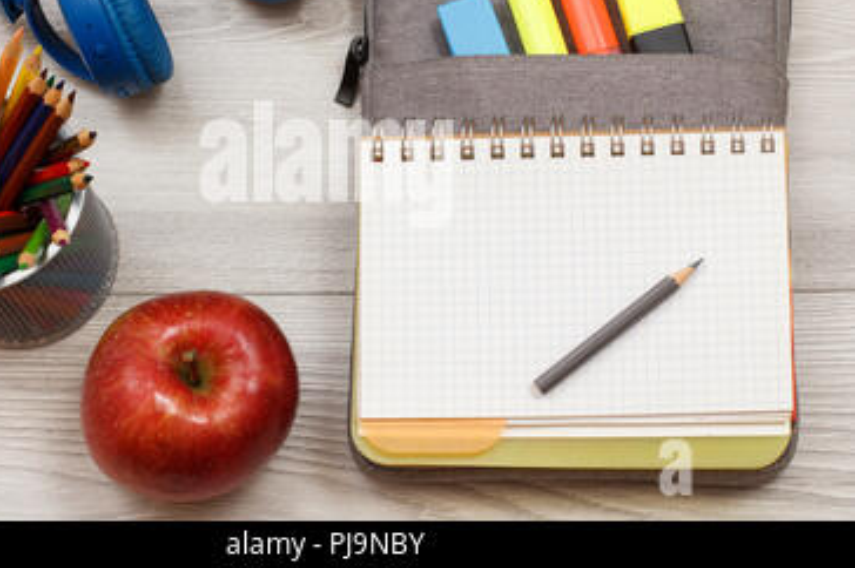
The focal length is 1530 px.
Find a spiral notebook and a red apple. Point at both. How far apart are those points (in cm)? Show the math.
Spiral notebook: pixel (562, 278), depth ≈ 68.0 cm
Red apple: pixel (189, 395), depth ≈ 65.0 cm
Difference in the image plane ≈ 17.1 cm
Depth difference = 68.0 − 65.0 = 3.0 cm
Straight-line distance = √(difference in the image plane² + depth difference²) = √(17.1² + 3.0²) = 17.4 cm
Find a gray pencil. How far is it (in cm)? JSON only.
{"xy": [614, 329], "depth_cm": 67.1}
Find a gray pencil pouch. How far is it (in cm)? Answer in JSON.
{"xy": [574, 85], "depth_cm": 68.5}
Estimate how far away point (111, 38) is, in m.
0.689
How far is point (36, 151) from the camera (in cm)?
63.2
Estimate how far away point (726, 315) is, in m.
0.675
